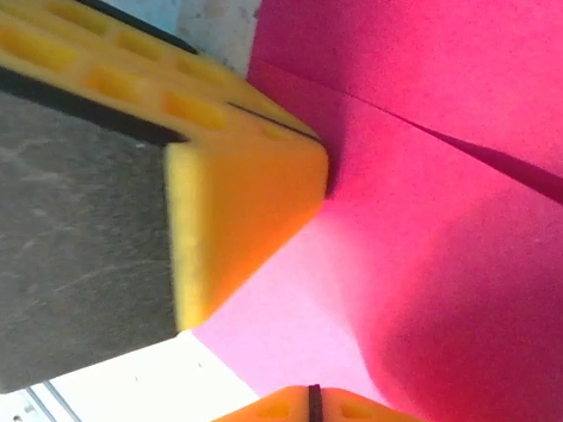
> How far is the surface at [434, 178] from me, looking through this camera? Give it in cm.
8.2 cm
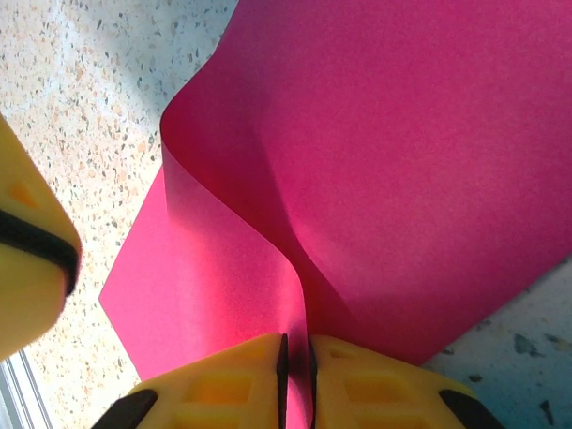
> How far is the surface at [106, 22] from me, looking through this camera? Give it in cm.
13.8 cm
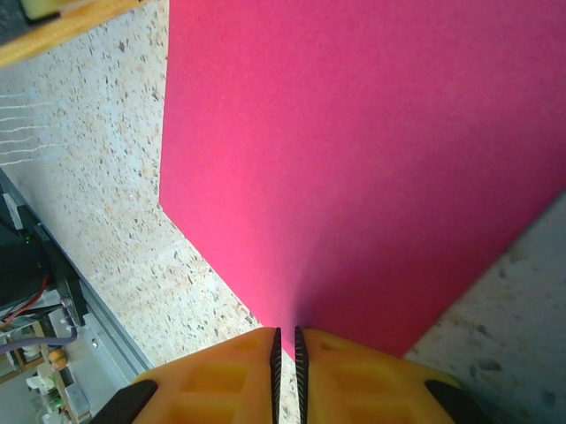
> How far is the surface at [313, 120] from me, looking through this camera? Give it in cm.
6.8 cm
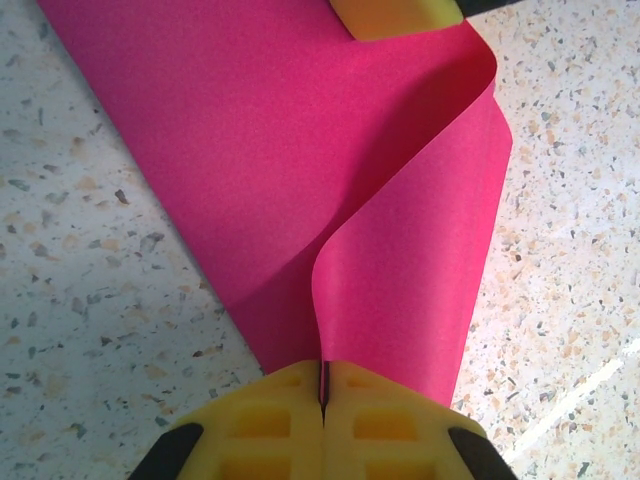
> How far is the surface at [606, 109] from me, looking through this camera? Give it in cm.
12.5 cm
